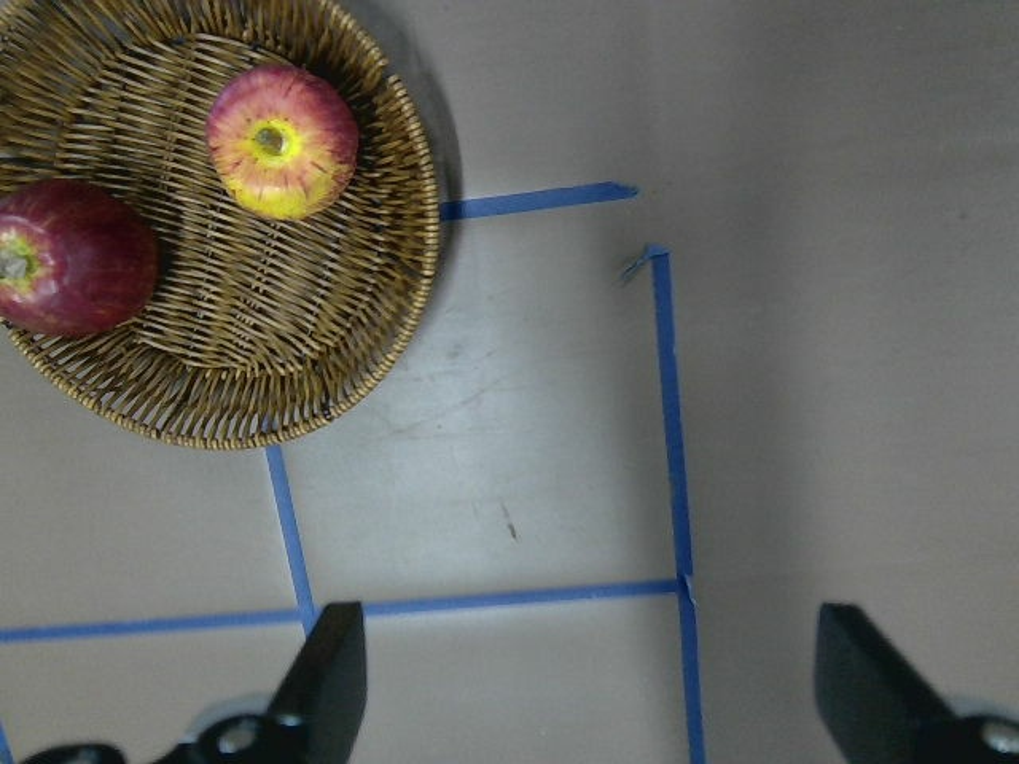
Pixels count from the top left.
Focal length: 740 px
- What would the coordinates of the apple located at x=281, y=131 be in the camera's reference frame (x right, y down, z forward), in millimeters?
= (-109, -113, 333)
